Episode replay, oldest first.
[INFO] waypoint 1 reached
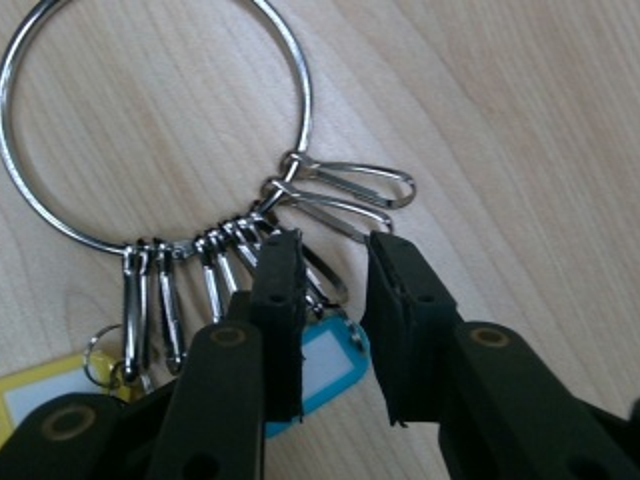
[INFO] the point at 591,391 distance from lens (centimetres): 13.9
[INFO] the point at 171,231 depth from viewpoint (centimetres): 12.3
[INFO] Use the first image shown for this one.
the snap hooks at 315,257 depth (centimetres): 12.8
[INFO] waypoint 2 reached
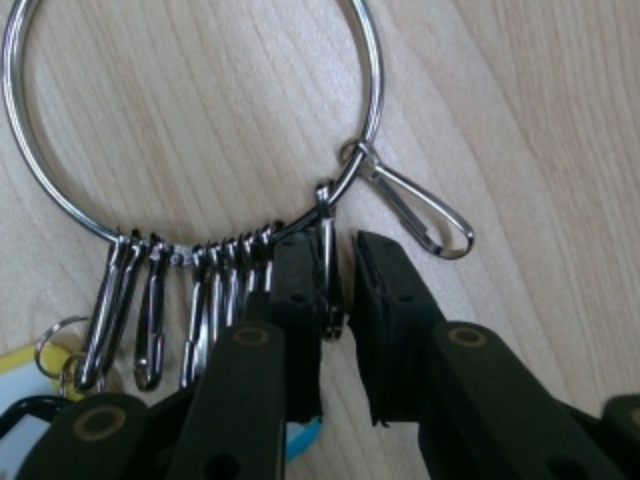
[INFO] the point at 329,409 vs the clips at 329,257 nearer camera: clips at 329,257
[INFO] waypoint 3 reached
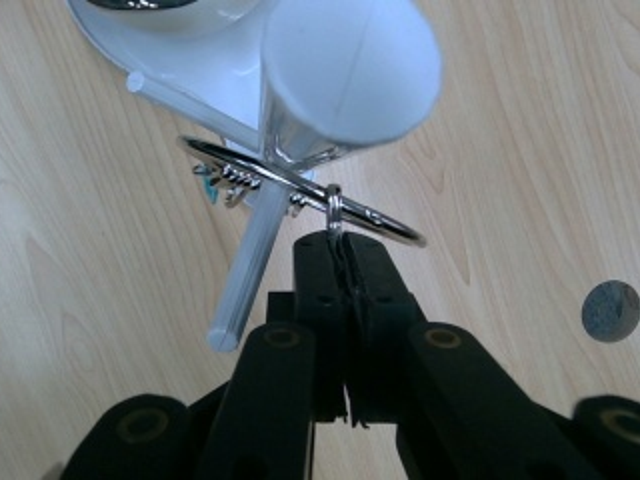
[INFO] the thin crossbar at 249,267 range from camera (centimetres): 8.3
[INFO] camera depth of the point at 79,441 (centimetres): 29.7
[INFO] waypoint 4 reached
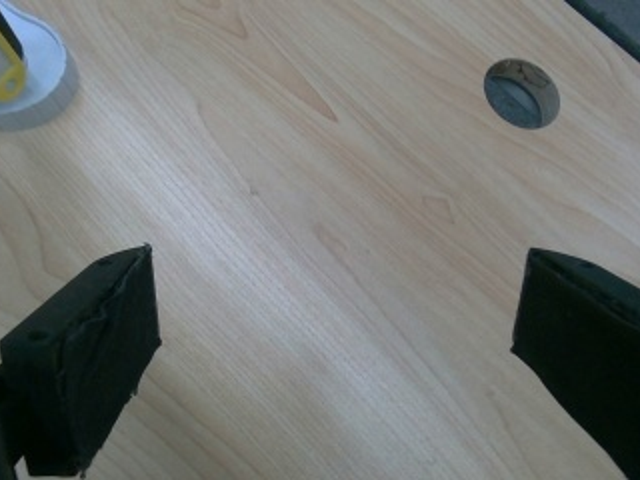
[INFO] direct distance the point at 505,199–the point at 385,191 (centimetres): 7.0
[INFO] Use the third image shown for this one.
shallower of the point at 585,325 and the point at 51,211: point at 51,211
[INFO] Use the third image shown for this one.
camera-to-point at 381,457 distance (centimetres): 33.4
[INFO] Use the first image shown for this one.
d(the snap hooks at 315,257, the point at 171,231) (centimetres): 4.2
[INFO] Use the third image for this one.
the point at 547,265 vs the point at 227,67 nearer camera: point at 227,67
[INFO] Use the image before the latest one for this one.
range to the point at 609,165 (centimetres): 33.7
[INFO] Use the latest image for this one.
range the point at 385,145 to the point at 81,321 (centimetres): 20.2
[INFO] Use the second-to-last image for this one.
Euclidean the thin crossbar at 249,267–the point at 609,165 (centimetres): 34.9
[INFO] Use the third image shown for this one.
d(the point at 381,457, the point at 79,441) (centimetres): 22.2
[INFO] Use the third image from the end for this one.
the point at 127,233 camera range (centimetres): 10.5
